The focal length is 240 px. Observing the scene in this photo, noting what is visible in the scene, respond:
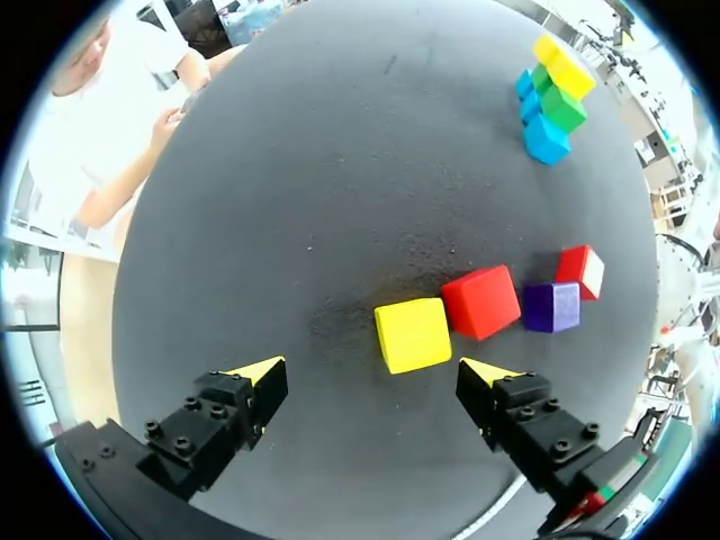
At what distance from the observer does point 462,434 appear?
125mm

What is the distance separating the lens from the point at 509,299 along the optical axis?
10.5 centimetres

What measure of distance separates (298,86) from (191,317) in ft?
0.646

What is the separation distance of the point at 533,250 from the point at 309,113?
192mm

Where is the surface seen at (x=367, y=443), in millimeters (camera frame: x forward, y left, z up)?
(122, 2, -106)

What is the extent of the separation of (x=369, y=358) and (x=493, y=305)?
7.3cm

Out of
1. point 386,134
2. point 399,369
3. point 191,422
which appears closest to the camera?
point 191,422

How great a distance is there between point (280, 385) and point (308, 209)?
0.321 ft

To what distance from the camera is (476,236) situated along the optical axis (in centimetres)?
13.8

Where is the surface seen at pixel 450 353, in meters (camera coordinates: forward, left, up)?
(0.102, -0.037, -0.037)

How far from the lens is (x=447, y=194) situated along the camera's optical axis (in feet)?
0.460

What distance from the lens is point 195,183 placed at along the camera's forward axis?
5.20 inches

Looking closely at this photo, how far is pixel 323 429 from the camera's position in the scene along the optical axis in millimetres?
121

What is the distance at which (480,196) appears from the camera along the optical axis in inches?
5.59

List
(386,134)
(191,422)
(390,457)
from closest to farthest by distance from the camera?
(191,422)
(390,457)
(386,134)

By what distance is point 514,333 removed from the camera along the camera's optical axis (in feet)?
0.443

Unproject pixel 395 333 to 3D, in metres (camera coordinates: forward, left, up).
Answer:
(0.101, -0.011, -0.026)

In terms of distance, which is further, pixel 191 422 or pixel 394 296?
pixel 394 296

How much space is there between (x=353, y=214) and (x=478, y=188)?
3.43 inches

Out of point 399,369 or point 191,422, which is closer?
point 191,422

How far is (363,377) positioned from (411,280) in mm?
62

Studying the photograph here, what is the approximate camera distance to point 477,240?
0.454 feet
